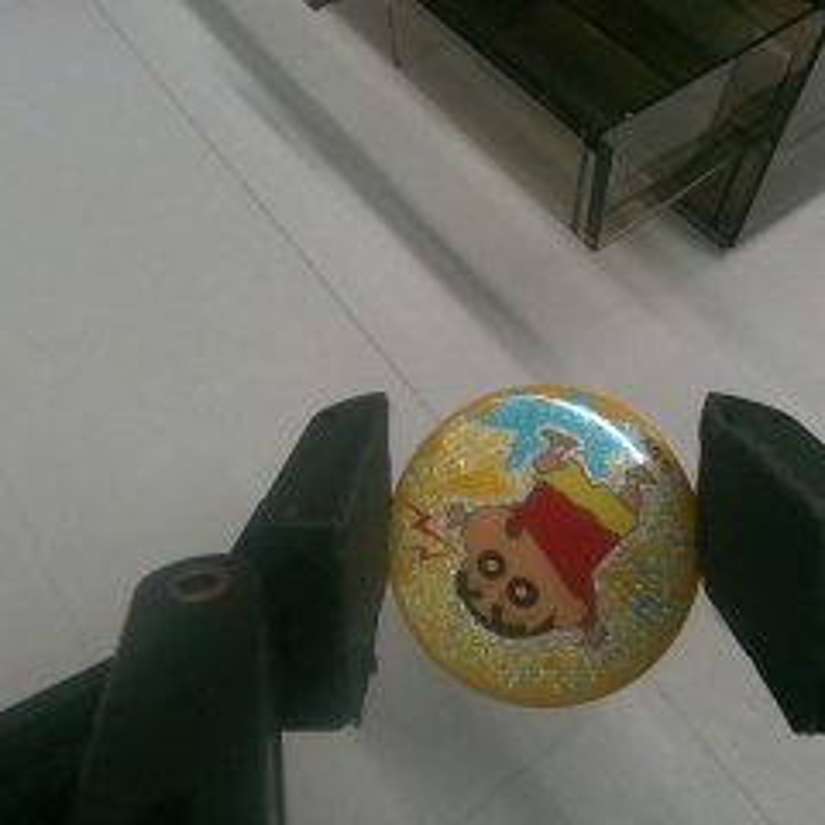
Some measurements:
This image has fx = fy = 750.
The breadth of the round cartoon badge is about 35 millimeters.
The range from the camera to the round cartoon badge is 84 millimeters.
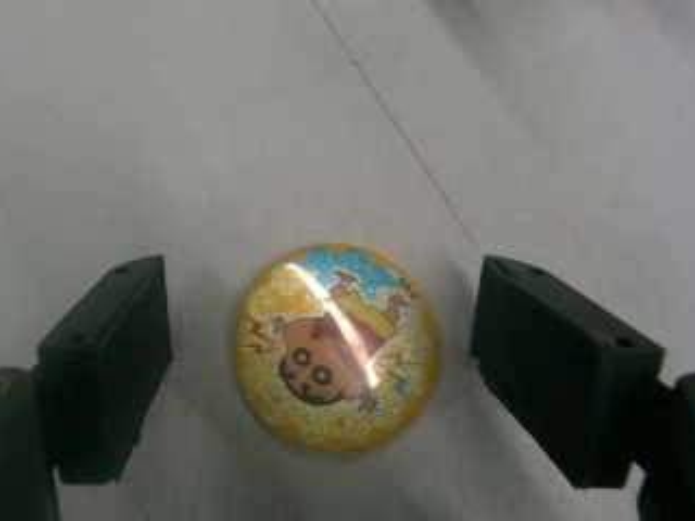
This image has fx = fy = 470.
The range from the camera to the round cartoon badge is 100 millimeters.
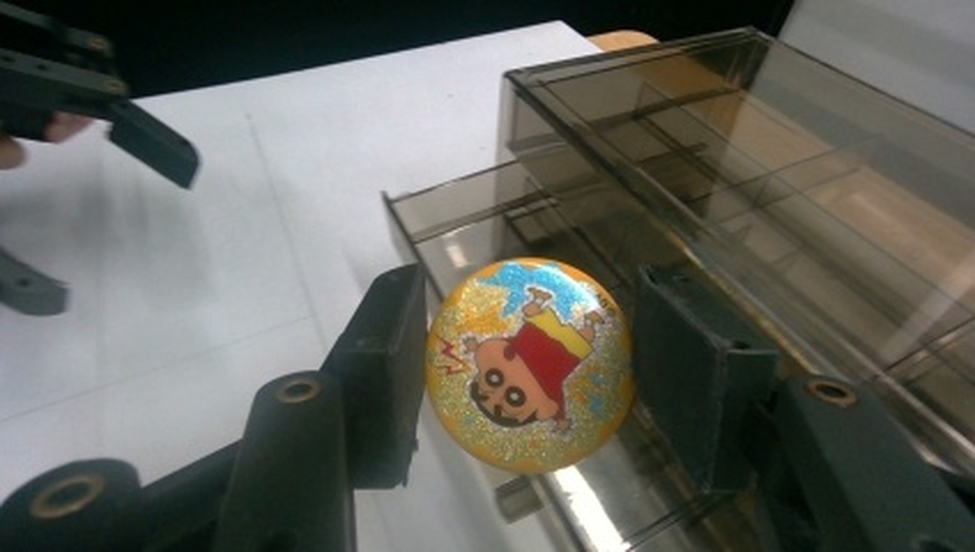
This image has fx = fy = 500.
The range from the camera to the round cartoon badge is 84 millimeters.
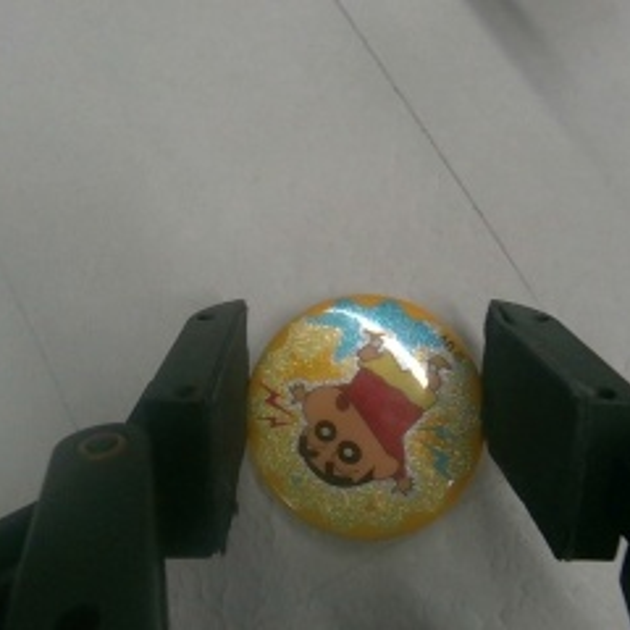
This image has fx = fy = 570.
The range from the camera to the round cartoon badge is 85 millimeters.
